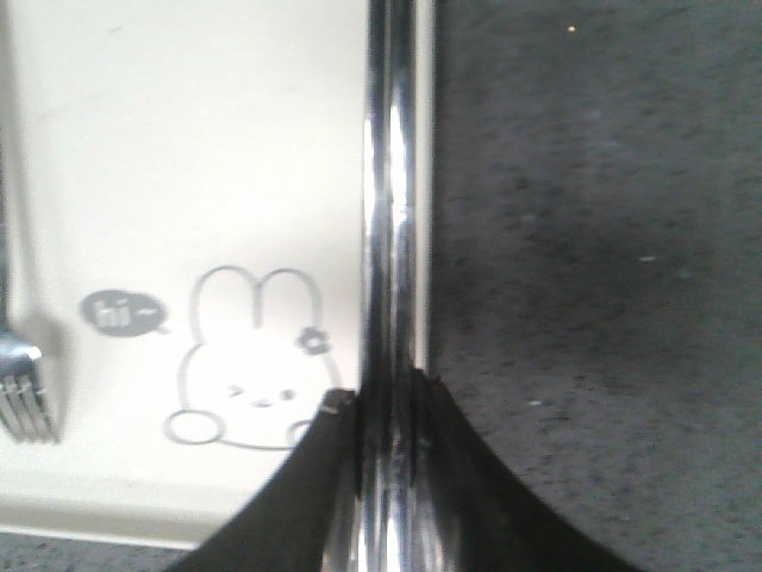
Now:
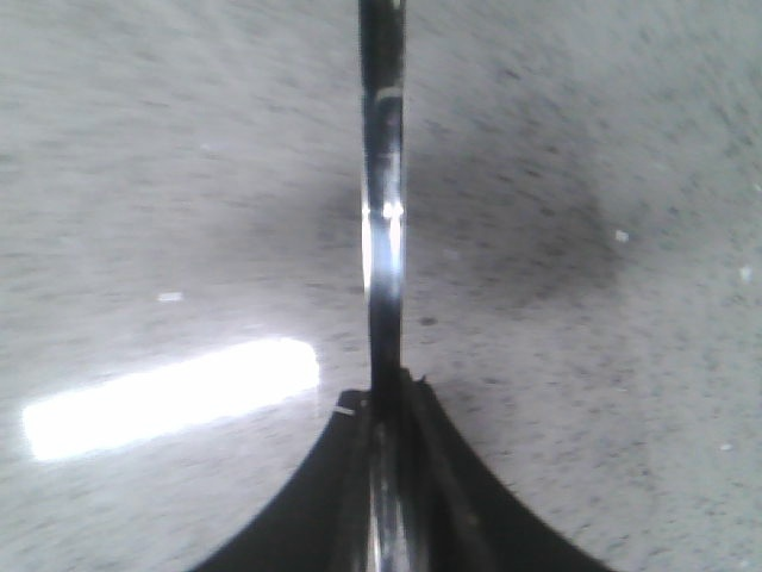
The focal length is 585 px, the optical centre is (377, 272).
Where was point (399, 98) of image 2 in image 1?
moved
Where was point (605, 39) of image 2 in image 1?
out of view
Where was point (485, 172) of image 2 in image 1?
out of view
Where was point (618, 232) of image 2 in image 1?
out of view
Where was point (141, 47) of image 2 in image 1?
out of view
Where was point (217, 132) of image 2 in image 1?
out of view
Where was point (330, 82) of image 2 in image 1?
out of view
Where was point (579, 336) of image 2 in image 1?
out of view
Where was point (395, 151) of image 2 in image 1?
moved
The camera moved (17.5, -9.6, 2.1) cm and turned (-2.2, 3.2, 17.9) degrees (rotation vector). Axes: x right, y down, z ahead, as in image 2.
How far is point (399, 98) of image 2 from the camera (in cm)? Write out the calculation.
In image 1: it moved, so can't triangulate
Depth ≈ 7.9 cm
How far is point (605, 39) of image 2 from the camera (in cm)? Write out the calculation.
In image 1: out of view, so can't triangulate
Depth ≈ 19.8 cm
